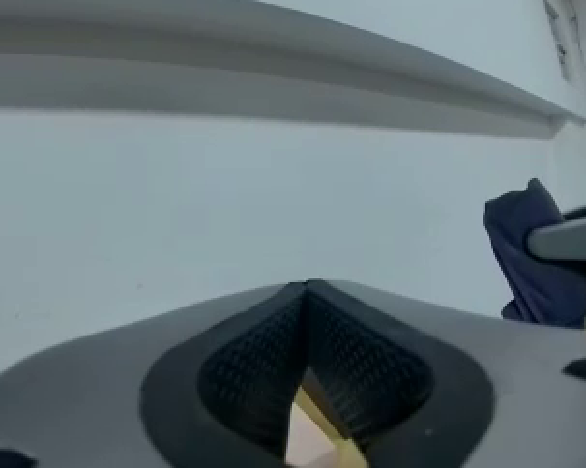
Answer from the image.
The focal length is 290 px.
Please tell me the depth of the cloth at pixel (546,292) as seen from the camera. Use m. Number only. 0.206
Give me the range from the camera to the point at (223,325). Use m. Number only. 0.089
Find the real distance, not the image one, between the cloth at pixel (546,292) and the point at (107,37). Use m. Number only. 0.664
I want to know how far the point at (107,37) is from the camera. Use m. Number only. 0.366
